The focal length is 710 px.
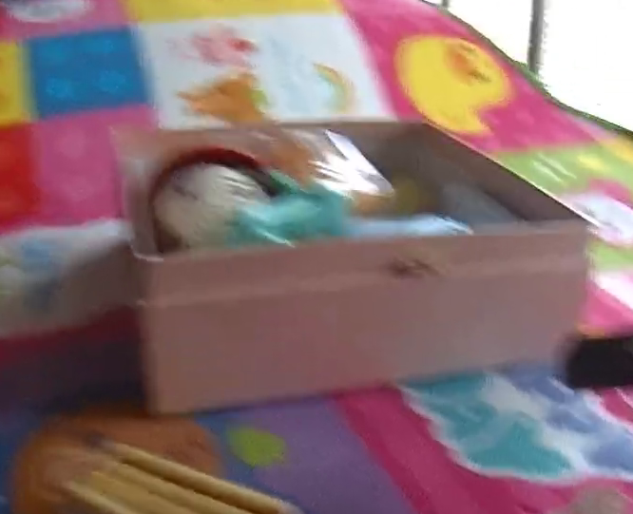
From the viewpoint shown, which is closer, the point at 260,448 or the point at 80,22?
the point at 260,448

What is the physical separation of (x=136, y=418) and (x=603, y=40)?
8.704ft

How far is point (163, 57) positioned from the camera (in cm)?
57.9

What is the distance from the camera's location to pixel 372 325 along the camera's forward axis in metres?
0.285

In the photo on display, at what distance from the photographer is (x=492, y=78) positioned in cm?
68.3

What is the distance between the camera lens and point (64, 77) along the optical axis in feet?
1.783

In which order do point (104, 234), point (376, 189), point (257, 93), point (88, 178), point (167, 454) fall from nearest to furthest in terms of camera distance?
point (167, 454) → point (376, 189) → point (104, 234) → point (88, 178) → point (257, 93)

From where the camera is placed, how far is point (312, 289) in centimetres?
27.2

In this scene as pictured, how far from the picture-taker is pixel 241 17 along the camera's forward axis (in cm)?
62.7

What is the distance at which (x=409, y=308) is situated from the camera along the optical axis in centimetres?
28.7

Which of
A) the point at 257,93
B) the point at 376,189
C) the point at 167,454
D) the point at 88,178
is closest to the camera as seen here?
the point at 167,454

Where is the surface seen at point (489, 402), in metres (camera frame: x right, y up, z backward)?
(0.074, -0.060, -0.292)

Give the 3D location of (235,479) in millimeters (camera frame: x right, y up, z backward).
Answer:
(-29, -78, -243)

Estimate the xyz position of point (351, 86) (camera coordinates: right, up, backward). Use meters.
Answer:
(0.031, 0.152, -0.621)

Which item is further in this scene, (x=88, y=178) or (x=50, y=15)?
(x=50, y=15)

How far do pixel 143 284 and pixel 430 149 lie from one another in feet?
0.813

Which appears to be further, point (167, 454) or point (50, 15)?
point (50, 15)

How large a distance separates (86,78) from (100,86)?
1.5 centimetres

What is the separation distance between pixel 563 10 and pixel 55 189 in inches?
102.68

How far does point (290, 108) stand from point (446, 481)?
405mm

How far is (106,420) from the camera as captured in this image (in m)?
0.270

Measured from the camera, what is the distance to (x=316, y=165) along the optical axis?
1.294 feet

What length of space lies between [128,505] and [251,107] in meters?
0.429
